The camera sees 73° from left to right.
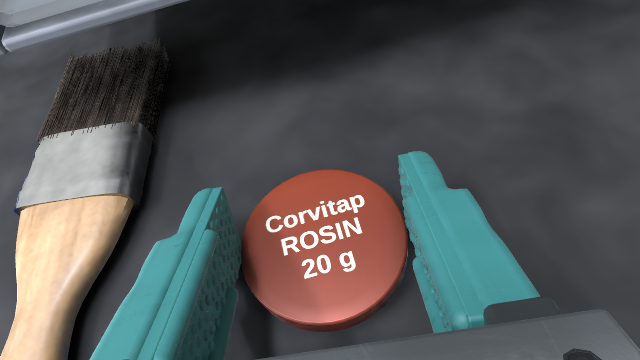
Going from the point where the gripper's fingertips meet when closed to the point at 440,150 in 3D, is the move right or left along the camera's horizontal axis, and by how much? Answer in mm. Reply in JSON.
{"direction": "right", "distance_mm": 50}

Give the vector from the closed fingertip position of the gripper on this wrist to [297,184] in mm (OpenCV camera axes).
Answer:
(-8, -7, 13)

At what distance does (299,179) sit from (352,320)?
0.057 m

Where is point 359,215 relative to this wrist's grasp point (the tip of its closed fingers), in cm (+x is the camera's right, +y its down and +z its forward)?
(1.5, 0.4, 0.1)

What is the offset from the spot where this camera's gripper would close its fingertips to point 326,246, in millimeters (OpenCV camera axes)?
(3, 14, -3)

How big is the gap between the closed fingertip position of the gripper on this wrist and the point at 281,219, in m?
0.015

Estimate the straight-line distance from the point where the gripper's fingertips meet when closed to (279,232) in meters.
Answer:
0.017

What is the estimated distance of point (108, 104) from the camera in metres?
0.202

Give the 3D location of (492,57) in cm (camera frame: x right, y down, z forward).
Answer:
(8.0, -5.6, 19.8)

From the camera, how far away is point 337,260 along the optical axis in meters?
0.147

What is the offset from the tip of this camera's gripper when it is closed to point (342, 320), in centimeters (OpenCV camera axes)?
(0.8, 3.6, -1.8)

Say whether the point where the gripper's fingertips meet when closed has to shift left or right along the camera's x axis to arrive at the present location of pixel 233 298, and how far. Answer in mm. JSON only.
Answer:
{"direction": "left", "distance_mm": 25}

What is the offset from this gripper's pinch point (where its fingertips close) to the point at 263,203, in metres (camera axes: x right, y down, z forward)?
(-0.020, 0.000, 0.011)

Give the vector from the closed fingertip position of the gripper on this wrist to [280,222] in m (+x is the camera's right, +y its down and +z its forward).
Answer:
(-0.013, 0.007, 0.005)

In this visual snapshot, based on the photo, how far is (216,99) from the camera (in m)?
0.213

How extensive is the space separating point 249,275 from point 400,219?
0.056 m

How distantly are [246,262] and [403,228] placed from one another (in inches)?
2.22

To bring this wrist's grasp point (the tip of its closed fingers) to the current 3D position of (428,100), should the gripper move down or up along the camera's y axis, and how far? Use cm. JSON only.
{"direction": "up", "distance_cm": 4.4}

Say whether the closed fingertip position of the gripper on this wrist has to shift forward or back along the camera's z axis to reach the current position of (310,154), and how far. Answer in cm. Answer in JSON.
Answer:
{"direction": "forward", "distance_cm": 3.2}

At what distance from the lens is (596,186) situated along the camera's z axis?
0.156 m
